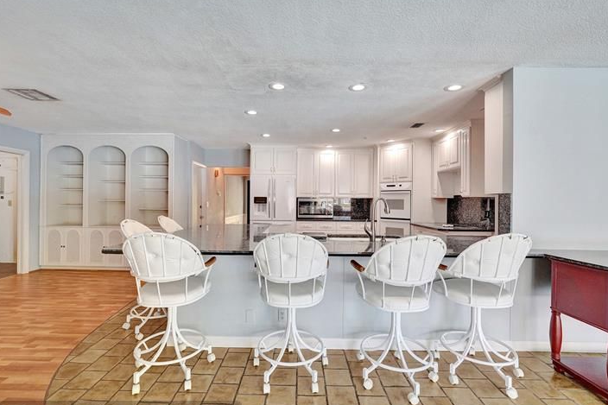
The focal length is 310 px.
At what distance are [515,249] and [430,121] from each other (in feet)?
8.29

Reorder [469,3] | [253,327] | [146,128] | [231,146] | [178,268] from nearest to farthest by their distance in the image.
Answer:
1. [469,3]
2. [178,268]
3. [253,327]
4. [146,128]
5. [231,146]

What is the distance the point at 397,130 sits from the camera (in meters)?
4.72

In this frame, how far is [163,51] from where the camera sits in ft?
7.29

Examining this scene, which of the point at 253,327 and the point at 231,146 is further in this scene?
the point at 231,146

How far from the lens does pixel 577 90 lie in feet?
8.36

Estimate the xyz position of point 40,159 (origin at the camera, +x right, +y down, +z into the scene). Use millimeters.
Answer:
(-4383, -715, 5086)

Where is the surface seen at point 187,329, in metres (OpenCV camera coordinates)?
(-0.96, 1.04, 2.53)

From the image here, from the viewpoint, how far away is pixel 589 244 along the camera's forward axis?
8.30 feet

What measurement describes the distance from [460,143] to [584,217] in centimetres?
203

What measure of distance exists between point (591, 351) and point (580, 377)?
0.67 meters

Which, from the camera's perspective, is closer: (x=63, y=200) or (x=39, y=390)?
(x=39, y=390)

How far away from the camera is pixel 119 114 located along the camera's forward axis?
12.8ft

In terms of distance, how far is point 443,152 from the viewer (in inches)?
192

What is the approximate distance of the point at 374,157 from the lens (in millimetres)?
6154

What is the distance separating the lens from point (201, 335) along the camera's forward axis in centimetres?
247

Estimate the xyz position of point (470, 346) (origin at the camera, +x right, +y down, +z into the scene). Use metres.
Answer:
(1.17, 1.02, 2.22)

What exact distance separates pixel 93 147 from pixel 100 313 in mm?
3112

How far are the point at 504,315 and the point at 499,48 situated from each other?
207cm

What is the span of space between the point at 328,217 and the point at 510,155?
392 cm

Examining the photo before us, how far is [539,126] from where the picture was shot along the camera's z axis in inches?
101

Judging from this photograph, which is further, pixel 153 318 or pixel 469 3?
pixel 153 318

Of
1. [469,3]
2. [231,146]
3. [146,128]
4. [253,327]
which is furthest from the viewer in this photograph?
[231,146]
